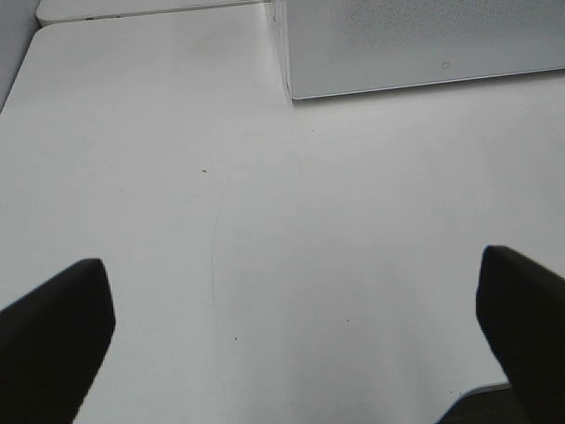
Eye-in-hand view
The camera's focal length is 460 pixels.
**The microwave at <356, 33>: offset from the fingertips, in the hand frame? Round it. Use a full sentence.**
Along the gripper's own axes, the microwave at <356, 33> is offset from the fingertips by 0.06 m to the right, 0.05 m up and 0.37 m forward.

